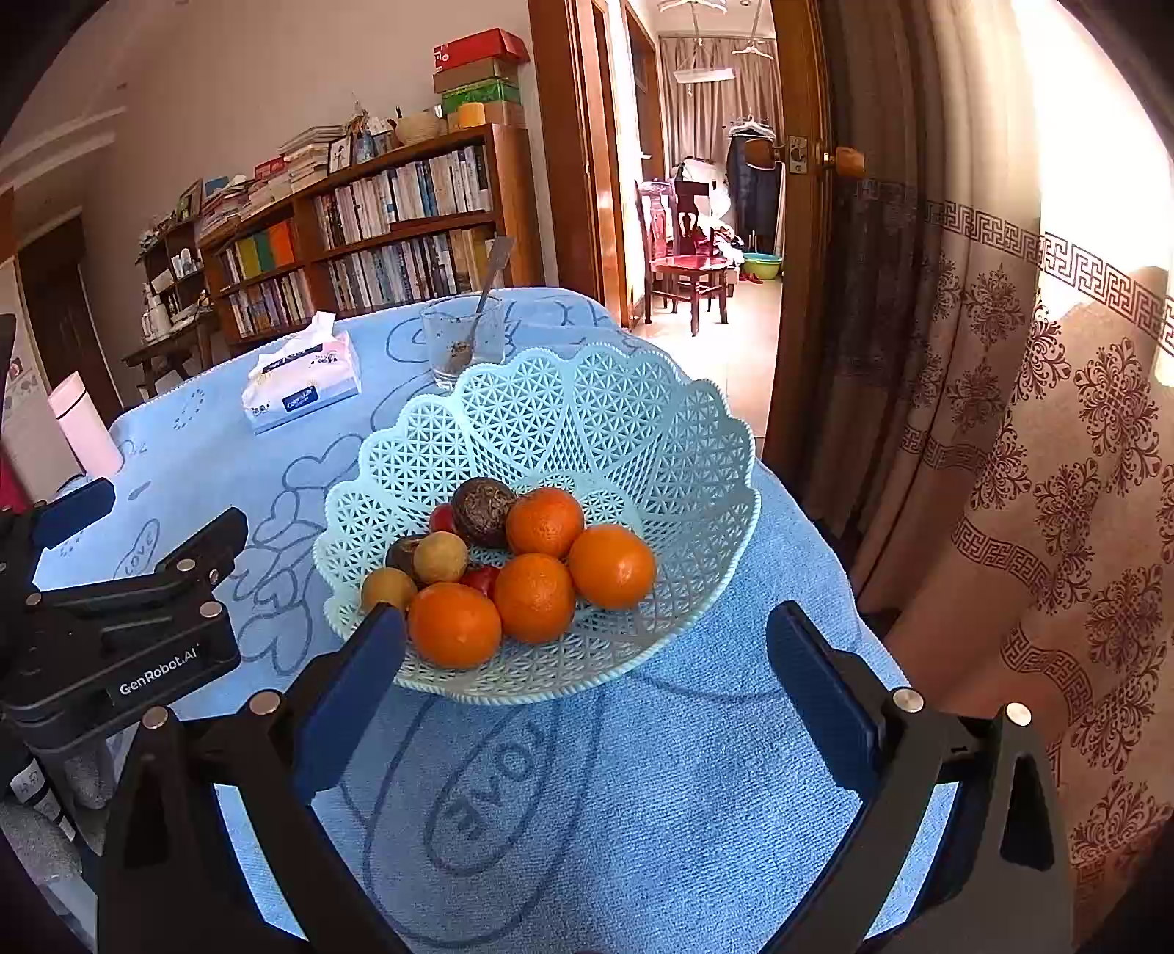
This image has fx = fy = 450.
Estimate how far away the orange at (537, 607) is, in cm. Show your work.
Real size ≈ 3.8 cm
Edge pixels: (522, 554), (548, 642)
Size in pixels = sqrt((548 - 522)^2 + (642 - 554)^2) = 92 px
Depth = focal length * real size / size in pixels = 450 * 3.8 / 92 = 18.6 cm
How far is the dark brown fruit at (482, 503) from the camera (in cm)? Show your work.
Real size ≈ 3.4 cm
Edge pixels: (474, 542), (488, 478)
Size in pixels = sqrt((488 - 474)^2 + (542 - 478)^2) = 66 px
Depth = focal length * real size / size in pixels = 450 * 3.4 / 66 = 23.2 cm
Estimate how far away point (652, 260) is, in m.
2.59
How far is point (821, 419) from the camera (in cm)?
95.3
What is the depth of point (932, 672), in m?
0.56
